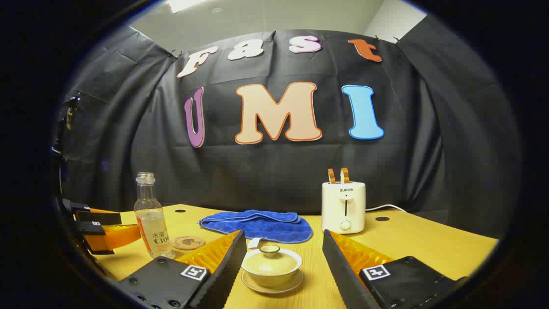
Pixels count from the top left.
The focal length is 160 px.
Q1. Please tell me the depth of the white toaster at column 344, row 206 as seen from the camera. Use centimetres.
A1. Depth: 38.4 centimetres.

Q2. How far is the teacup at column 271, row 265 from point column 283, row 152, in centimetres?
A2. That's roughly 52.7 centimetres.

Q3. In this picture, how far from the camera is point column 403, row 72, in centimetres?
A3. Approximately 56.5 centimetres.

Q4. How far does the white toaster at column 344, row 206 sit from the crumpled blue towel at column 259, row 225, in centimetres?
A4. Approximately 26.8 centimetres.

